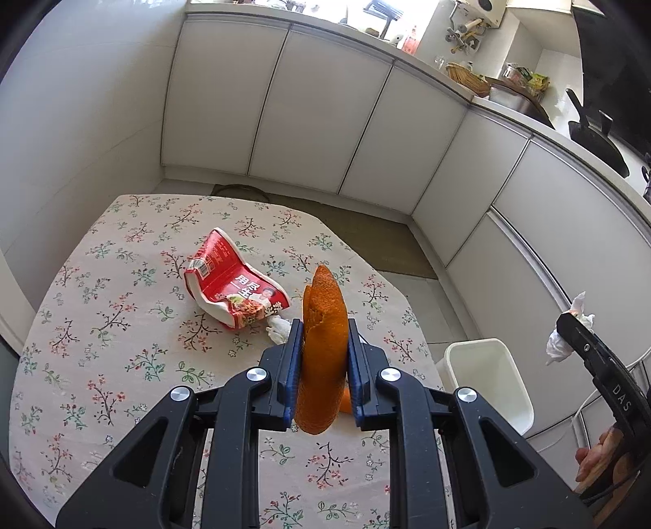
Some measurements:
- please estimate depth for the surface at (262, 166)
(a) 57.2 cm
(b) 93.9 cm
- b
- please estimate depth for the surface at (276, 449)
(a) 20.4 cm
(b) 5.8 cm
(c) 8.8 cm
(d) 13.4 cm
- a
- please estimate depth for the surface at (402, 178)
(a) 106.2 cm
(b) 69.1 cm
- a
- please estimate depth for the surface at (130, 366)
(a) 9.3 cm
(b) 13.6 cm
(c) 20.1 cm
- c
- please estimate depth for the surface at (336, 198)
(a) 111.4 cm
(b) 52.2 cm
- a
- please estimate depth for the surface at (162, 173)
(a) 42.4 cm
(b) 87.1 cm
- b
